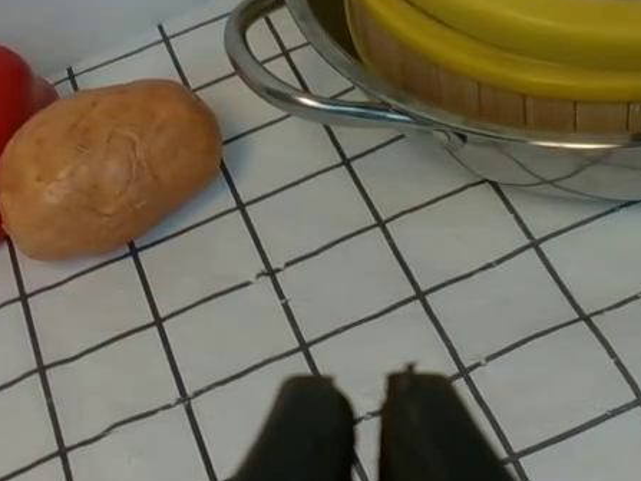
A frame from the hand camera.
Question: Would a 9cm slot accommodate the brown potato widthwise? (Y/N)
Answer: Y.

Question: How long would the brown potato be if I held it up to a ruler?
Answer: Roughly 8.9cm.

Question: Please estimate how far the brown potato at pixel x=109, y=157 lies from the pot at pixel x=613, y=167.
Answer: Roughly 18.5cm.

